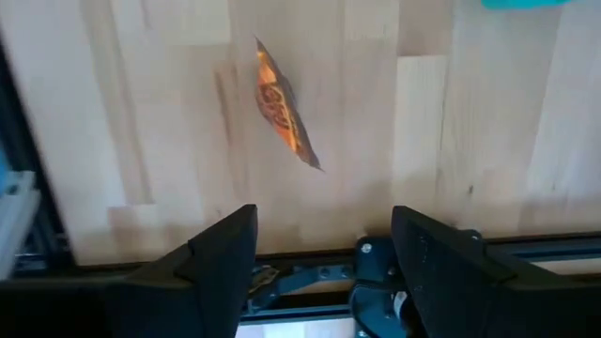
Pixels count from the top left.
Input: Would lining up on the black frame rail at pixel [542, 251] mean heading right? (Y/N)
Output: Y
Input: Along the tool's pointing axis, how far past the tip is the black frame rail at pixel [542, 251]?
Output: 171mm
